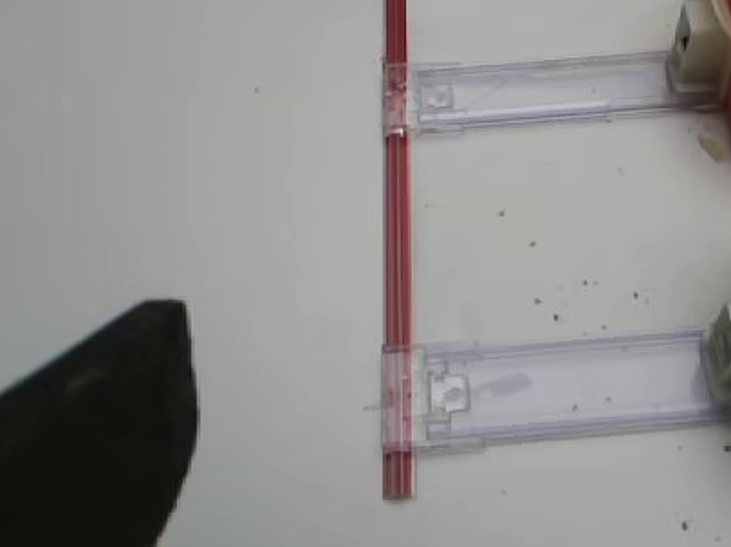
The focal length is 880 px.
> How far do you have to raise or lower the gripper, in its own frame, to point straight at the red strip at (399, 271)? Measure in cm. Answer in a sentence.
You'd move 10.6 centimeters down.
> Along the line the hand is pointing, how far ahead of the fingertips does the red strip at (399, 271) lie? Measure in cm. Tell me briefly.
21.6 centimeters forward.
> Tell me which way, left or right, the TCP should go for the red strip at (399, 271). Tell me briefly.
The red strip at (399, 271)? left.
